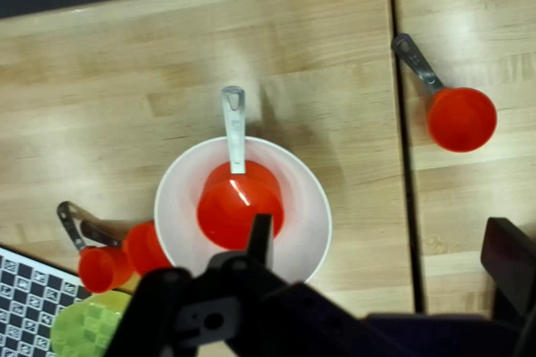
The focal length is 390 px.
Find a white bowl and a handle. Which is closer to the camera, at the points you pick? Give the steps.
White bowl: pixel (303, 238), depth: about 41.6 cm
Handle: pixel (233, 93), depth: about 33.6 cm
Depths: 33.6 < 41.6
Closer: handle
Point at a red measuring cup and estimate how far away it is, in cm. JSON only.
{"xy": [463, 112], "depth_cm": 37.4}
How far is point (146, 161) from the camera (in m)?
0.441
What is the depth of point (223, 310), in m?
0.113
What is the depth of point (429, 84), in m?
0.395
